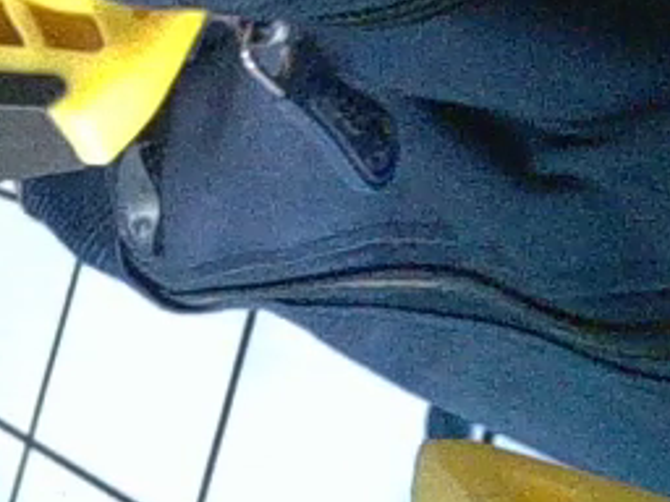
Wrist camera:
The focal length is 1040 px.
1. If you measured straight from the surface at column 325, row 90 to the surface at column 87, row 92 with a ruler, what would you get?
40 millimetres
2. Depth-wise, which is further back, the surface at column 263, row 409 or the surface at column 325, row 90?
The surface at column 263, row 409
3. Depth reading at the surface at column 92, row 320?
441 millimetres
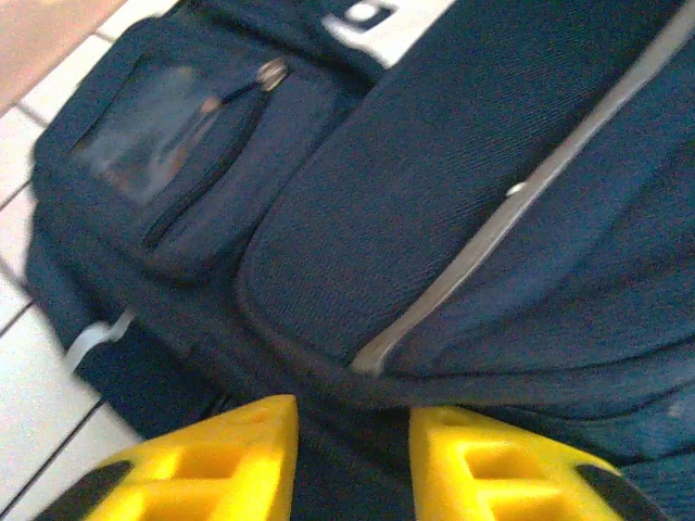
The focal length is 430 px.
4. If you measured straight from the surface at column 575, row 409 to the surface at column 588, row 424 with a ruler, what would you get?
3 millimetres
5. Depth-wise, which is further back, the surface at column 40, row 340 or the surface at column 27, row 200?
The surface at column 27, row 200
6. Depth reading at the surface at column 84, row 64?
394 millimetres
